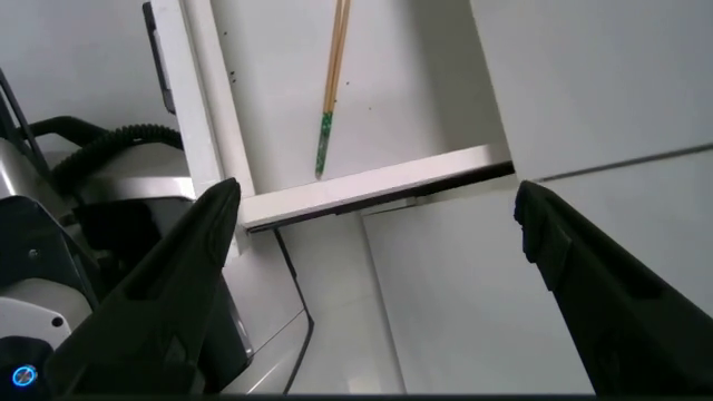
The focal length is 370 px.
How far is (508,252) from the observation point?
29.7 centimetres

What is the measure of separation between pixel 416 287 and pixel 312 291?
1.003ft

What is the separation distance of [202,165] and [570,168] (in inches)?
9.13

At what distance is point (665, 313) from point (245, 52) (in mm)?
434

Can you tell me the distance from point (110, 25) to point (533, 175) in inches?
33.87

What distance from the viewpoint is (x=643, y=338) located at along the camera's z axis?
66 mm

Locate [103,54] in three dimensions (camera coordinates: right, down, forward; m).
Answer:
(-0.504, -0.304, 0.731)

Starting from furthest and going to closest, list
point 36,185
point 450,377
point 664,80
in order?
point 450,377, point 36,185, point 664,80

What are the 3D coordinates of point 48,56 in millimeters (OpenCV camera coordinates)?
(-602, -293, 715)

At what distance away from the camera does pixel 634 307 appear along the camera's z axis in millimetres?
70

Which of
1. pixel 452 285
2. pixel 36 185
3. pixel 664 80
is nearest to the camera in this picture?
pixel 664 80

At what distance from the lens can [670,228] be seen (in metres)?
0.172

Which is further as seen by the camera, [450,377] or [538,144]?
[450,377]

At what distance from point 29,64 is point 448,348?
921 millimetres

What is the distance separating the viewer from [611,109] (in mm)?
189

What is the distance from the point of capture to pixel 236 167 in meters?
0.267

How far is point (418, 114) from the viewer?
0.446m

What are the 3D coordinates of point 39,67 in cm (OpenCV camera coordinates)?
(-61.5, -26.9, 71.1)

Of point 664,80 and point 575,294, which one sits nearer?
point 575,294

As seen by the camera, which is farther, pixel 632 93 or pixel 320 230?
pixel 320 230

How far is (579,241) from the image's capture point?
0.090m

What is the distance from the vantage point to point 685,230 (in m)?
0.166

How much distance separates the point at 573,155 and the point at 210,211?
213 millimetres
